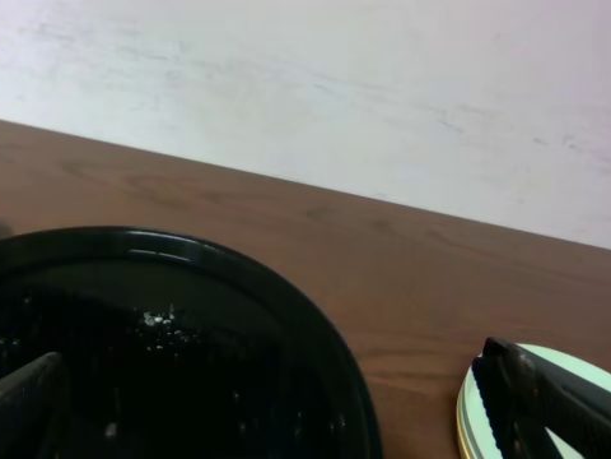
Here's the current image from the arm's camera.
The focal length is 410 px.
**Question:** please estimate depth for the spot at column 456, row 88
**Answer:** Roughly 0.544 meters.

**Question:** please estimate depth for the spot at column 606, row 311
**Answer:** Roughly 0.490 meters.

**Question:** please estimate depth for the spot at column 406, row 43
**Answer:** Roughly 0.519 meters.

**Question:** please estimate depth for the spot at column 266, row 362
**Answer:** Roughly 0.306 meters.

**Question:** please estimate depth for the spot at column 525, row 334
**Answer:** Roughly 0.420 meters.

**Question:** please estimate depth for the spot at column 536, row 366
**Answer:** Roughly 0.082 meters.

